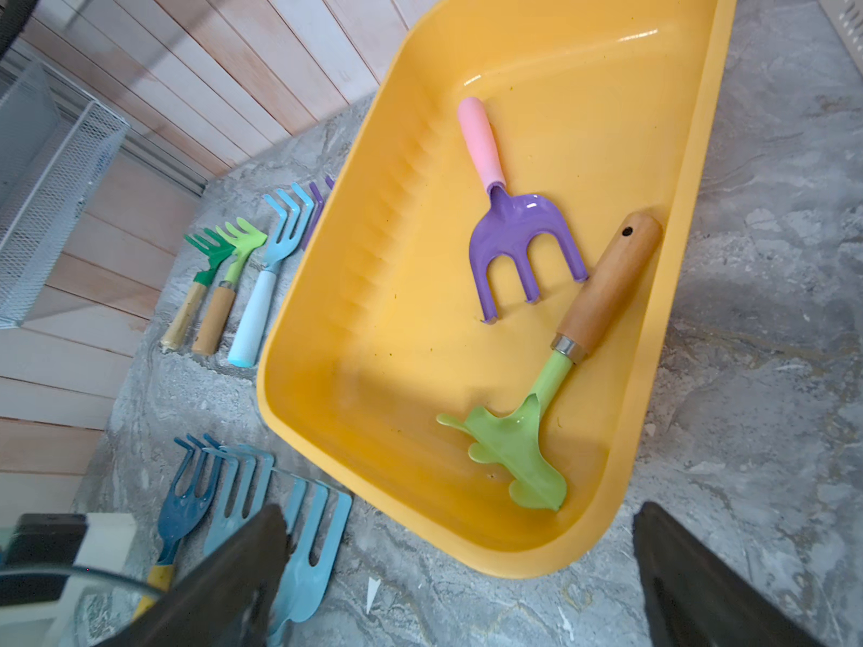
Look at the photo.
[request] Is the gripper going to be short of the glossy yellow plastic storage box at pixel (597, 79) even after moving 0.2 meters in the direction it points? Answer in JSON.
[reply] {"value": true}
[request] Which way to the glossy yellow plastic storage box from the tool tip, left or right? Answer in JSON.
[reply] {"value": "right"}
